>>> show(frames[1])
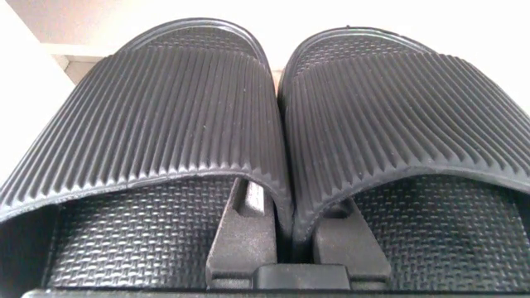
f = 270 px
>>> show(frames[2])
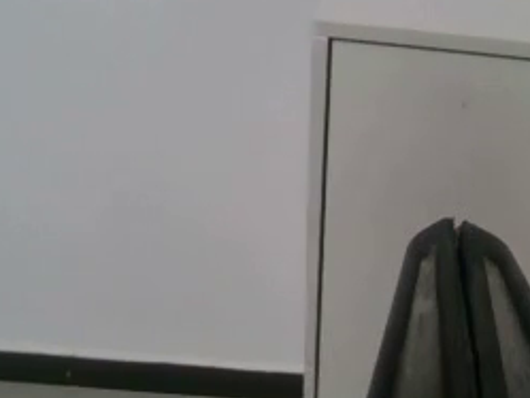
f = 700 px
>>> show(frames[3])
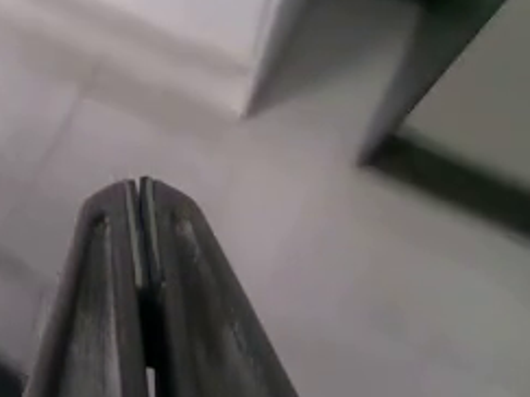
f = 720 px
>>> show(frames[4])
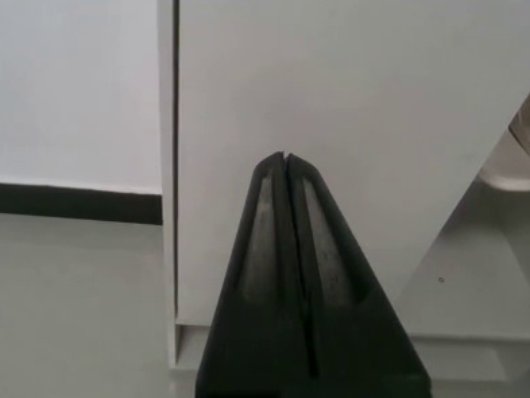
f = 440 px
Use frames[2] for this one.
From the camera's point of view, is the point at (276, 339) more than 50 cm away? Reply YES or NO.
YES.

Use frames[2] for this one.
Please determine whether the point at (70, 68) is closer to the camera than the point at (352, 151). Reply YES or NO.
NO.

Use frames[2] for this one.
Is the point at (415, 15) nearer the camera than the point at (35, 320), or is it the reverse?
The point at (415, 15).

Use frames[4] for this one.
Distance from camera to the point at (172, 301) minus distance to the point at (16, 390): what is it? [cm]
-13.6 cm.

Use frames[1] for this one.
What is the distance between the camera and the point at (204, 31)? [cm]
15.8 cm.

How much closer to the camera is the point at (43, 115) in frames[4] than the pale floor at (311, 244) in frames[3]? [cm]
39.7 cm.

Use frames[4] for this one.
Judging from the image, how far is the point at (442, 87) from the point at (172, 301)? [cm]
36.3 cm.

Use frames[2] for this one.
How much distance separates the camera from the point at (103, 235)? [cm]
104.8 cm.

